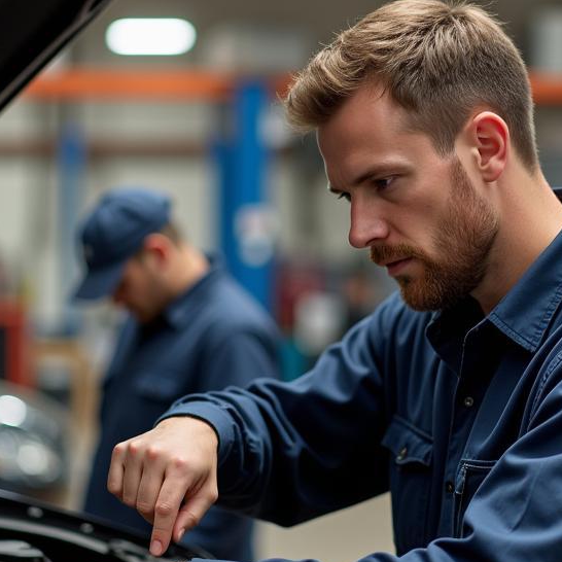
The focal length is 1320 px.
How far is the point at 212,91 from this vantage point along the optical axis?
11198 mm

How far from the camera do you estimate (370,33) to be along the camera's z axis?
154 cm

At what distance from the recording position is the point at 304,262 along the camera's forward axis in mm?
16309

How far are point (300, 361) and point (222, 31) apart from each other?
354cm

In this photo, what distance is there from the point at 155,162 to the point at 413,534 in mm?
16081

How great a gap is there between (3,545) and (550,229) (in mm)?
991

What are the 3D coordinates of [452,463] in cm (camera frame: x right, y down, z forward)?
(21, 22, 159)

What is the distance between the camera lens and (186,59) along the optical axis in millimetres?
16876

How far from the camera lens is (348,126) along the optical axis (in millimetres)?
1518

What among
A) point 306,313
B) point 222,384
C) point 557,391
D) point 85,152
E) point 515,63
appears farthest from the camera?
point 85,152

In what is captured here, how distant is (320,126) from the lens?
61.6 inches

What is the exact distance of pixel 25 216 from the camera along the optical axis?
17646mm

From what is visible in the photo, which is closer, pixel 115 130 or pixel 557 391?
pixel 557 391

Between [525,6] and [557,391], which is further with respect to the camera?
[525,6]

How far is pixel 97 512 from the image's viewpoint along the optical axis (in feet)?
10.5

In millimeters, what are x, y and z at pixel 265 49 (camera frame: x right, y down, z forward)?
(-134, -1974, 11418)

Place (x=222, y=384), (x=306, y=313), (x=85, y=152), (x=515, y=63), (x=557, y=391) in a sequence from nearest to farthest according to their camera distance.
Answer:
1. (x=557, y=391)
2. (x=515, y=63)
3. (x=222, y=384)
4. (x=306, y=313)
5. (x=85, y=152)

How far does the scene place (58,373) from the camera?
13.4 m

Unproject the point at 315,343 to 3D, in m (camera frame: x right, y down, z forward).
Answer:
(0.35, 0.63, 13.33)

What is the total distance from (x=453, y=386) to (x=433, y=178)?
324 millimetres

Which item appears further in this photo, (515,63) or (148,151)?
(148,151)

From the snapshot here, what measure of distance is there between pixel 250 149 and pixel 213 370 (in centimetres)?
767

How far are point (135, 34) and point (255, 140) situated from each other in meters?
6.40
